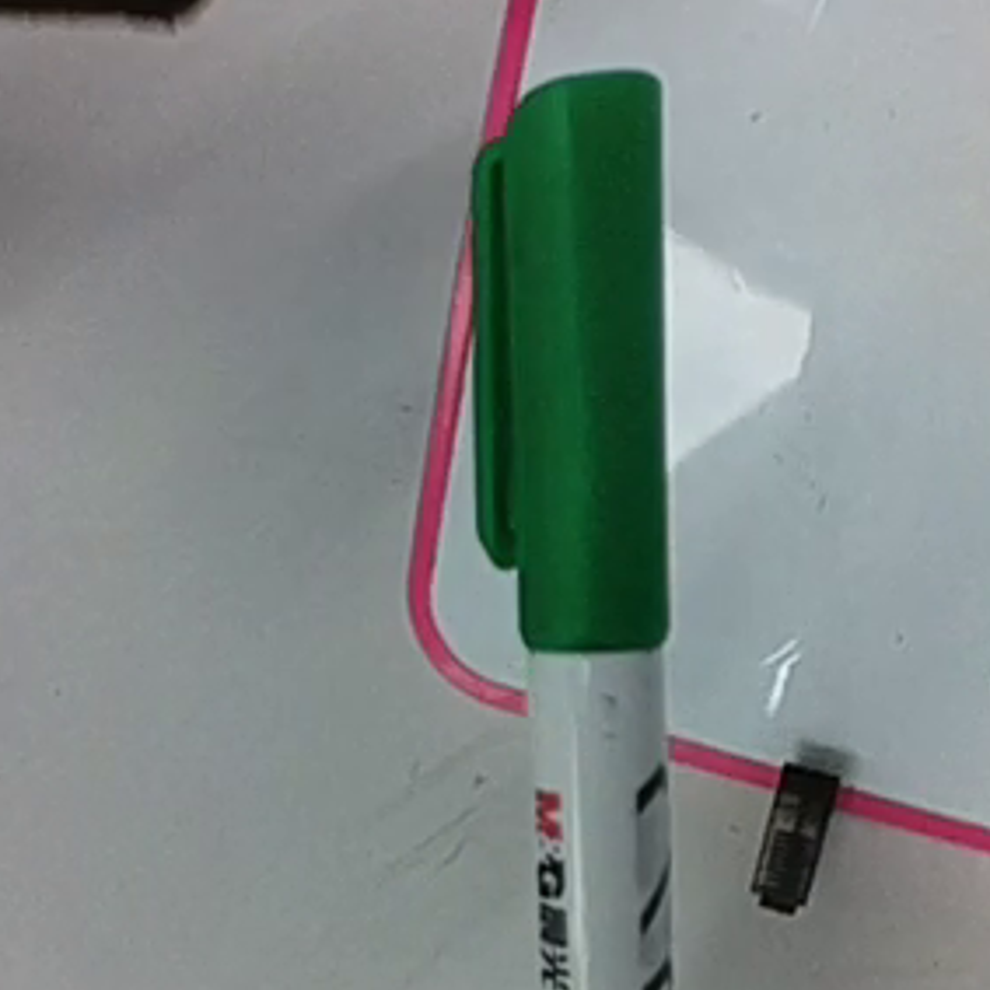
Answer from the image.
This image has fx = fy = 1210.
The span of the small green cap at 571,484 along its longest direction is 41 mm.
